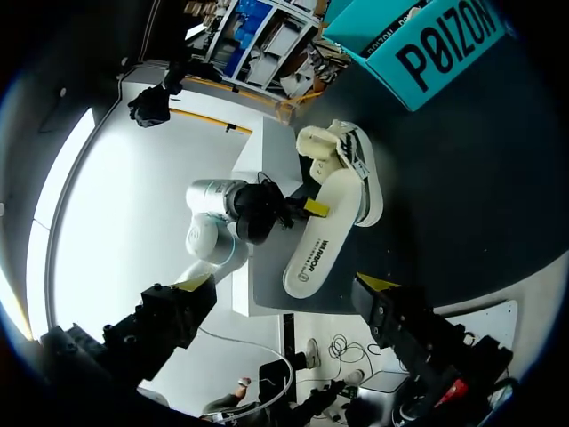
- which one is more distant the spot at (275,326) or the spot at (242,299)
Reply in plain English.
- It would be the spot at (275,326).
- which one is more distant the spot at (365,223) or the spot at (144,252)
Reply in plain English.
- It would be the spot at (144,252).
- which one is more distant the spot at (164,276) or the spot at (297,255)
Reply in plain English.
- It would be the spot at (164,276).
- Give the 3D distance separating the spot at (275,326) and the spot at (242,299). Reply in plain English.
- I'd say 0.63 m.
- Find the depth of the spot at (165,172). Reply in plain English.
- 1.53 m.
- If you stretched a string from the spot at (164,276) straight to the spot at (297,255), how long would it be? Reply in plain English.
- Approximately 1.50 m.
